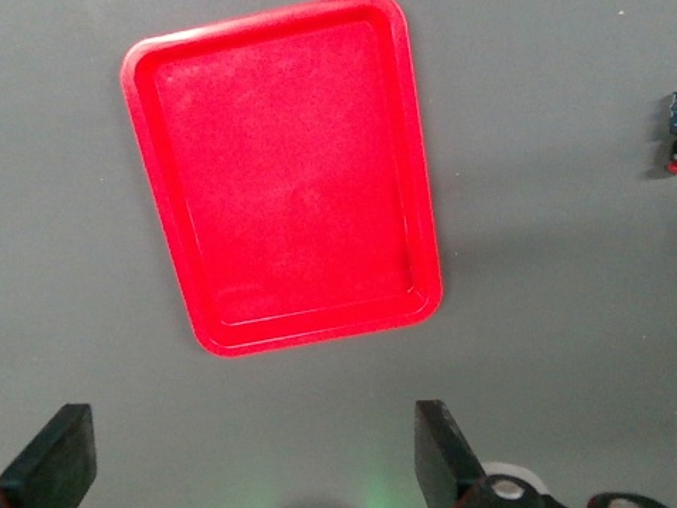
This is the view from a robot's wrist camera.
Guess how far the tray is from the lens. No need to be exact. Reply in plain English.
Answer:
It's 54 centimetres away.
Planning a pinch grasp on the tray: how wide is it? No need to be exact. Reply in plain English.
Answer:
Somewhere near 27 centimetres.
